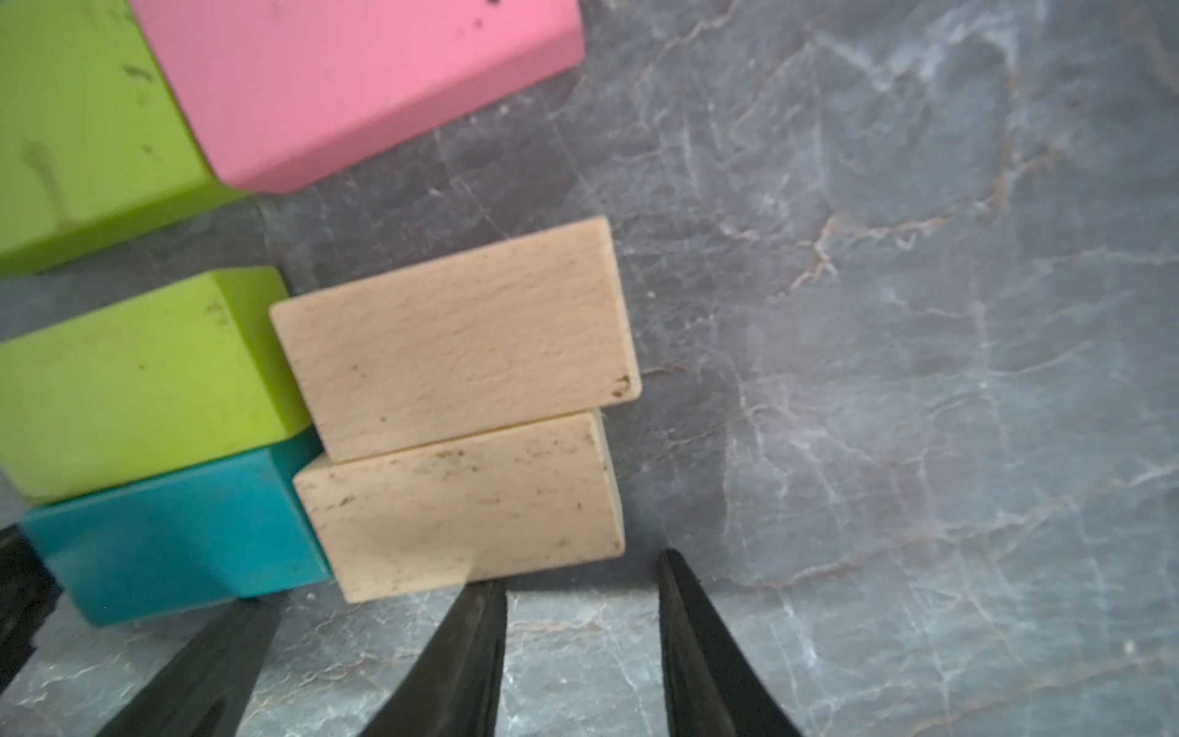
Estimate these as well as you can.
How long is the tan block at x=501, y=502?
61 mm
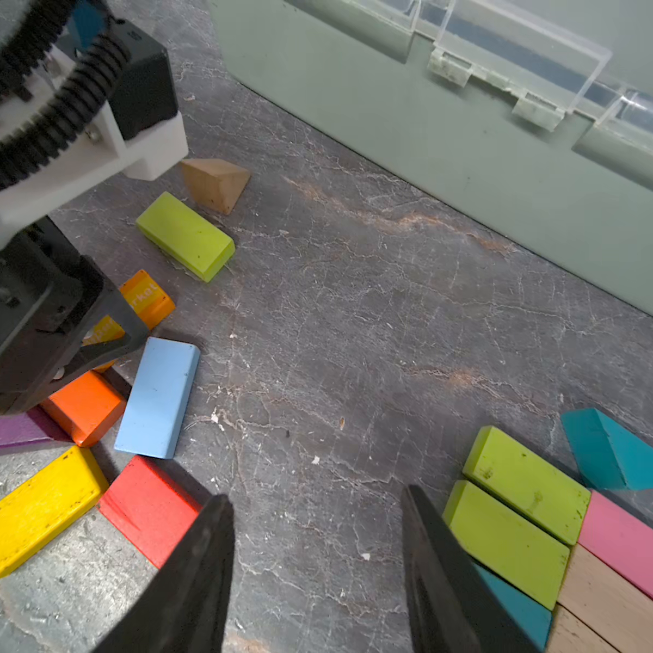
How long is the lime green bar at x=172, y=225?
63 mm
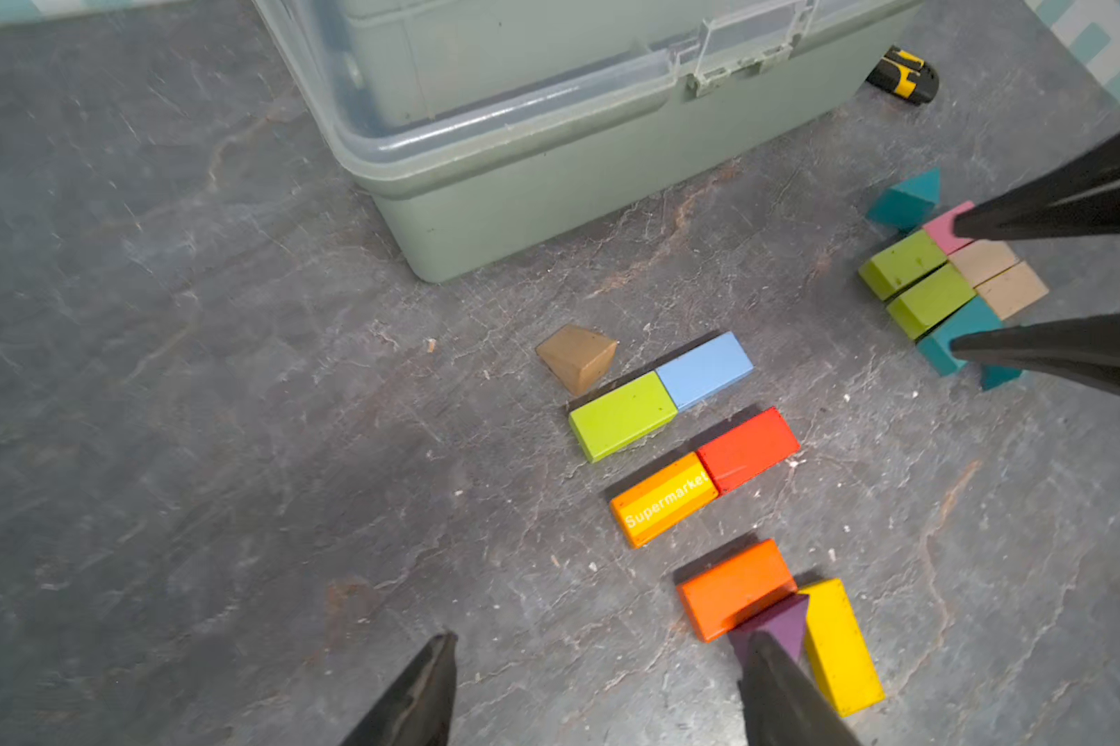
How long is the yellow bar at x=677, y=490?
58 mm
